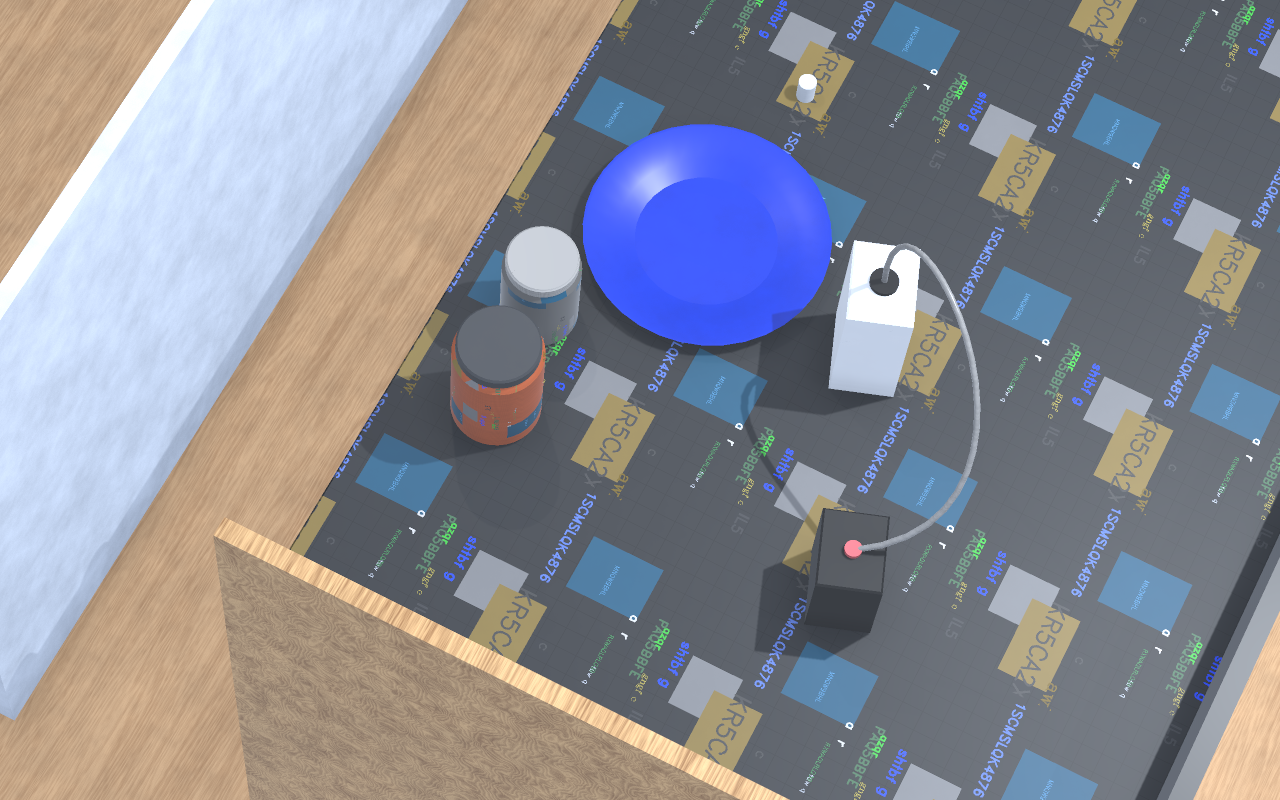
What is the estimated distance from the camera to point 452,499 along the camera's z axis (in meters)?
3.323

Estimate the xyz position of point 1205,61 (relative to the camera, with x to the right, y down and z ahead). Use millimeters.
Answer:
(592, -354, 3585)

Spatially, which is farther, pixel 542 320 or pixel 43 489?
pixel 43 489

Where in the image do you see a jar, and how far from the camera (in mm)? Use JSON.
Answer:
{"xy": [543, 280], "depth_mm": 3297}

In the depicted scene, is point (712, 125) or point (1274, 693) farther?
point (1274, 693)

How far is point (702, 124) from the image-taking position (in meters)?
3.494

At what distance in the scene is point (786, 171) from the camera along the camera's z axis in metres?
3.481

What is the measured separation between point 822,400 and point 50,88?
1.306m

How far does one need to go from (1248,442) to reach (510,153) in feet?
3.905

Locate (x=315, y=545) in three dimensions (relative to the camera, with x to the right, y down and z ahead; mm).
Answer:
(-312, 140, 3294)

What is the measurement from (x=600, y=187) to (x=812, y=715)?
0.590 m

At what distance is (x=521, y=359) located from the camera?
3235 mm

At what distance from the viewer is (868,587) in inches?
125.91

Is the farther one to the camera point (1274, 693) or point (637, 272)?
point (1274, 693)

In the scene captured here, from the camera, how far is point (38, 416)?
3475 millimetres

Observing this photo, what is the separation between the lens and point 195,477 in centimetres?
403.4

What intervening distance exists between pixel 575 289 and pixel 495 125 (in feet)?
3.196

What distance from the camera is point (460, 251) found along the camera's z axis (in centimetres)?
418.1
